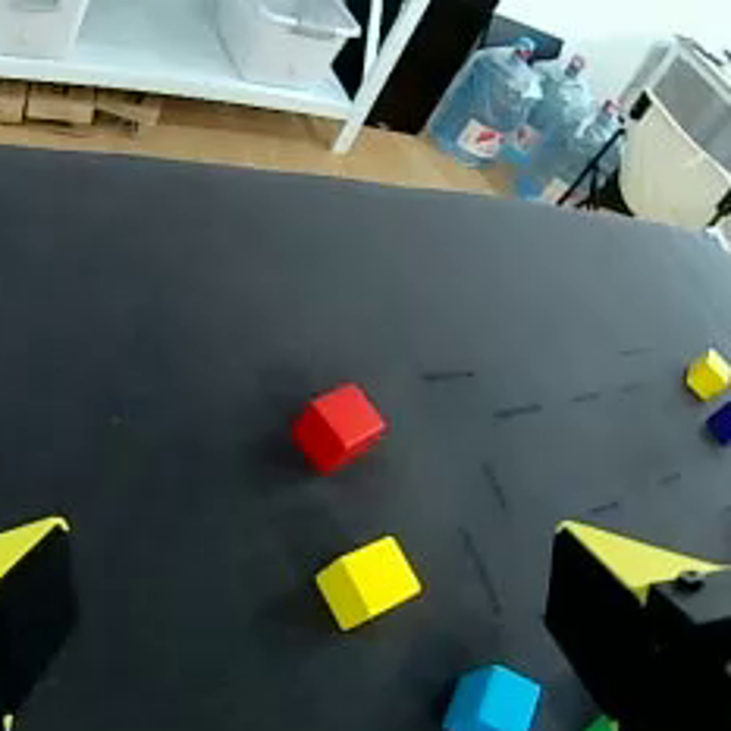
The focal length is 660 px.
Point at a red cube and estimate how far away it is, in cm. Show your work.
Location: (337, 425)
Edges: (302, 450), (369, 405)
Size in pixels = sqrt((369 - 302)**2 + (450 - 405)**2) = 81 px
Physical size ~ 4.1 cm
Distance = focal length * physical size / size in pixels = 660 * 4.1 / 81 = 33.4 cm
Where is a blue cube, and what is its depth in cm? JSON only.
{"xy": [490, 707], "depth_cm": 24.2}
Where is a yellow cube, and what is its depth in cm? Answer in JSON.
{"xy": [365, 581], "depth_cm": 26.6}
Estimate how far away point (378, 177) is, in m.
1.931
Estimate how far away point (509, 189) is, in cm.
221.2
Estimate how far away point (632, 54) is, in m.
2.542
